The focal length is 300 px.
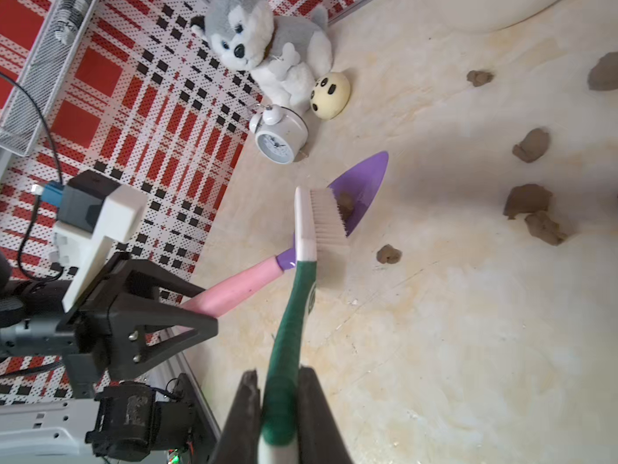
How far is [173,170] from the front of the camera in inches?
27.26

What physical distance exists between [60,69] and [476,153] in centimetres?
66.5

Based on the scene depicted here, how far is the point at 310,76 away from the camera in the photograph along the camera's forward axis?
52.7 centimetres

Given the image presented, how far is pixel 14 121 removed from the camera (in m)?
0.464

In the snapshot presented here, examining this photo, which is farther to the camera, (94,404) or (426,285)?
(94,404)

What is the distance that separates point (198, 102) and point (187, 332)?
2.052ft

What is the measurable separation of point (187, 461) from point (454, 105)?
1.903 feet

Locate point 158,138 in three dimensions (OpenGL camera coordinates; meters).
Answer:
(-0.358, 0.206, -0.659)

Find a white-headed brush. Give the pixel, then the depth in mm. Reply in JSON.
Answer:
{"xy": [326, 216], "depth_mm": 186}

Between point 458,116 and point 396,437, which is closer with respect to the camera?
point 396,437

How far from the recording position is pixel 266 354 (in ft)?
1.377

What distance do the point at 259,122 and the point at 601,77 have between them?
0.381 m

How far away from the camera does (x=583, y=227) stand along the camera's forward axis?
22.7 cm

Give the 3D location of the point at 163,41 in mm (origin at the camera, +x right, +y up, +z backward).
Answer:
(-335, 406, -633)

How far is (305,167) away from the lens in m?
0.500

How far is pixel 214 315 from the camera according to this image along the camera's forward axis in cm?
24.6

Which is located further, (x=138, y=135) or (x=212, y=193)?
(x=212, y=193)

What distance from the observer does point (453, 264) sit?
28.0cm
